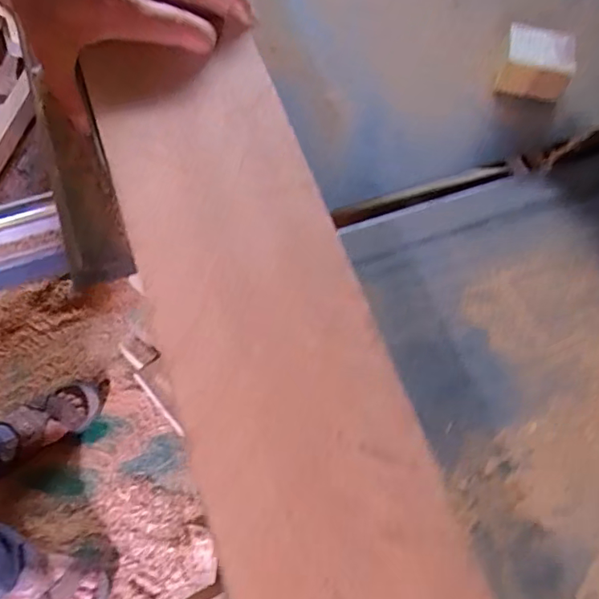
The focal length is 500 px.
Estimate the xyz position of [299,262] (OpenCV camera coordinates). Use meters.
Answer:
(0.000, -0.021, 0.296)

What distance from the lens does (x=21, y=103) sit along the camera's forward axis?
3.798 ft

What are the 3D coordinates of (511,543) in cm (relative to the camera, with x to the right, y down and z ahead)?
(11.9, 13.7, 28.3)

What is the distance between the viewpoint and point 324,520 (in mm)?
245

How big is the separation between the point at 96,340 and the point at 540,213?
91.4 cm

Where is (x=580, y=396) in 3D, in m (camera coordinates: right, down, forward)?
(0.177, 0.061, 0.318)

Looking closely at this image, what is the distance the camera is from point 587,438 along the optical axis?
1.012ft

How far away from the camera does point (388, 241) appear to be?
1.159ft

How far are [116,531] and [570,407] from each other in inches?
34.19

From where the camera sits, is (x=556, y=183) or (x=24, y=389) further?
(x=24, y=389)

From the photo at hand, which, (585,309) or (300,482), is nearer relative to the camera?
(300,482)

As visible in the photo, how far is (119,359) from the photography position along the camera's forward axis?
40.65 inches

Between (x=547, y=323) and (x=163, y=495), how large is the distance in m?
0.82

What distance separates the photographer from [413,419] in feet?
0.86

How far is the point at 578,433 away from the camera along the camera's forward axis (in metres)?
0.31

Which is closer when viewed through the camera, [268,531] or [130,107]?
[268,531]

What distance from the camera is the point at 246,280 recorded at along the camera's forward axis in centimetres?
28.9

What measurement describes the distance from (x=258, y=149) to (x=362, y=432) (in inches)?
7.30

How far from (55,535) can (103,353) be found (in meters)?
0.34

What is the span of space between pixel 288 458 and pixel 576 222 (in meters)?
0.28

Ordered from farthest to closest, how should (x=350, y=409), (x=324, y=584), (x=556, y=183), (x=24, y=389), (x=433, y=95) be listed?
(x=24, y=389) → (x=433, y=95) → (x=556, y=183) → (x=350, y=409) → (x=324, y=584)

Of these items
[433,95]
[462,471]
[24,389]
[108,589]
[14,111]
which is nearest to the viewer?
[462,471]

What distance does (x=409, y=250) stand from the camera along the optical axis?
0.35 metres
